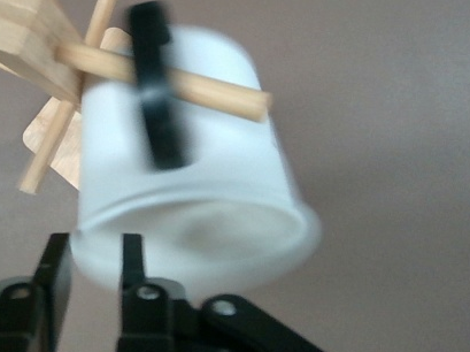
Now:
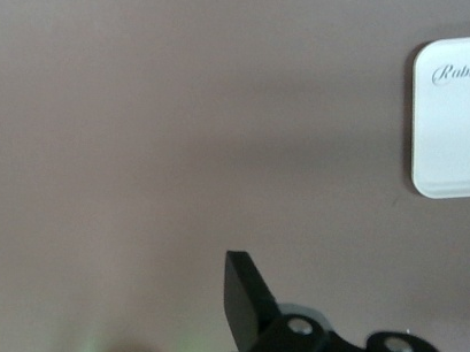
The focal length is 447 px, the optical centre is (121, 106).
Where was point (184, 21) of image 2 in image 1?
[446, 221]
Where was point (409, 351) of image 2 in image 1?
on the gripper
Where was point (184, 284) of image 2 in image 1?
out of view
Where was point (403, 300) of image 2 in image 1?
out of view
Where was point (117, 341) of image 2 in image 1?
out of view
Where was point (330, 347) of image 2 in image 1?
on the gripper
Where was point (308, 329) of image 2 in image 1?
on the gripper
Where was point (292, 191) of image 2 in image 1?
out of view
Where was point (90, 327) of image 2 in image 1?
out of view
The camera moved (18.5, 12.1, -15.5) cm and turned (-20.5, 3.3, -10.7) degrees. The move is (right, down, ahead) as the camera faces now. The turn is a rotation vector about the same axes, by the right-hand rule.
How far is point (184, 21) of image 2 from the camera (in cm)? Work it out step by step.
In image 1: (446, 221)
Lens distortion: small
Without the rotation = (446, 221) rotated by (20.5, -3.3, 10.7) degrees = (384, 109)
Disparity in x = 384 - 184 = 200 px
Pixels from centre = 384 - 121 = 263 px
Depth = (focal length × move right - pixels from centre × move ahead) / disparity = (447 × 18.5 - 263 × (-15.5)) / 200 = (8269.5 - (-4076.5)) / 200 = 12346 / 200 = 61.7 cm
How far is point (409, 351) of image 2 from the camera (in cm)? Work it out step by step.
In image 1: it moves with the camera, so can't triangulate
Depth ≈ 9.2 cm
